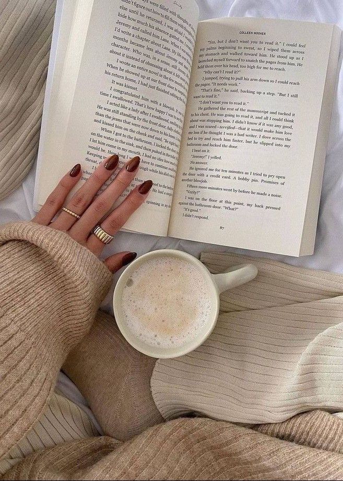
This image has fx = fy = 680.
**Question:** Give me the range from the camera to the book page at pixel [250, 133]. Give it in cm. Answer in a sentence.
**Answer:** The z-distance from the camera to the book page at pixel [250, 133] is 61.0 cm.

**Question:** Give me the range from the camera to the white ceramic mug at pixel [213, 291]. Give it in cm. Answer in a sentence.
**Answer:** The z-distance from the camera to the white ceramic mug at pixel [213, 291] is 57.2 cm.

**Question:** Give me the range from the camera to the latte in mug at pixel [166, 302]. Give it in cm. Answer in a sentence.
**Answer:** The z-distance from the camera to the latte in mug at pixel [166, 302] is 58.6 cm.

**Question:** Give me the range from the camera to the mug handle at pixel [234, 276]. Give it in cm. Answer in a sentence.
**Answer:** The z-distance from the camera to the mug handle at pixel [234, 276] is 59.0 cm.

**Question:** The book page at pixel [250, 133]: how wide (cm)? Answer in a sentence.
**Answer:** The width of the book page at pixel [250, 133] is 12.7 cm.

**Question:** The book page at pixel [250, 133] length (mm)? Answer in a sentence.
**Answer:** The object referred to as the book page at pixel [250, 133] is roughly 203 mm long.

